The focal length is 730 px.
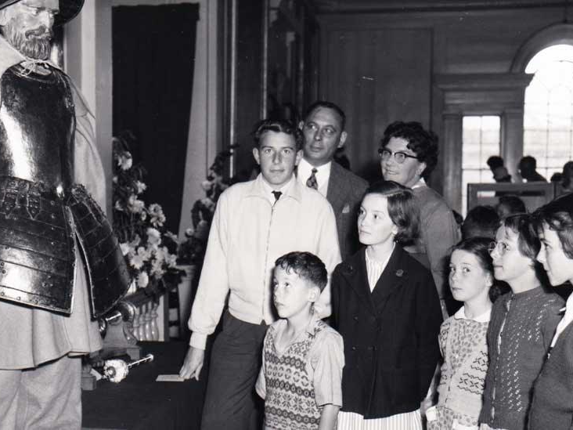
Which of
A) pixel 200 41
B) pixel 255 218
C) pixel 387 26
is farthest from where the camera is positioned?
pixel 387 26

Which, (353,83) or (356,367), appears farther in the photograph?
(353,83)

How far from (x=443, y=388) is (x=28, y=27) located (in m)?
1.90

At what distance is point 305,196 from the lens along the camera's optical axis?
9.70 ft

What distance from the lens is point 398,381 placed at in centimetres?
263

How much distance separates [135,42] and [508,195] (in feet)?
10.3

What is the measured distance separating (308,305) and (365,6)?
28.6ft

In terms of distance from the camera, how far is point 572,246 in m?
1.93

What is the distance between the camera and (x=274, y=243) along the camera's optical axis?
9.53 feet

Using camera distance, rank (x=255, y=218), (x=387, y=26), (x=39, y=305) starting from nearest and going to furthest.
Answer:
(x=39, y=305), (x=255, y=218), (x=387, y=26)

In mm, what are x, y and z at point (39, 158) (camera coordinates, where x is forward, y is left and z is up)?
(2180, 742, 169)

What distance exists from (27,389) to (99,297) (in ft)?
1.19

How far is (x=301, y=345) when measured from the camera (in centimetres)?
254

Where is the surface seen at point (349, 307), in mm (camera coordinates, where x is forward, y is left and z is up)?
(2724, -236, -346)

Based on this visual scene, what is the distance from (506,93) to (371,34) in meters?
2.14

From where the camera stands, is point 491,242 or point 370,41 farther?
point 370,41

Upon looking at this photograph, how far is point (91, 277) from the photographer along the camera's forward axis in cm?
226

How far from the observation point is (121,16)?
5.74 metres

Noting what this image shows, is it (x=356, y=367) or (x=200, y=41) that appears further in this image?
(x=200, y=41)

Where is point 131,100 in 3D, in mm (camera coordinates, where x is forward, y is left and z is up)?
(5655, 1211, 890)

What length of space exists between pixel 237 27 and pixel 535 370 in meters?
4.84

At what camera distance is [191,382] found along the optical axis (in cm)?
340

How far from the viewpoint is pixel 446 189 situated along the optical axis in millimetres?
10690
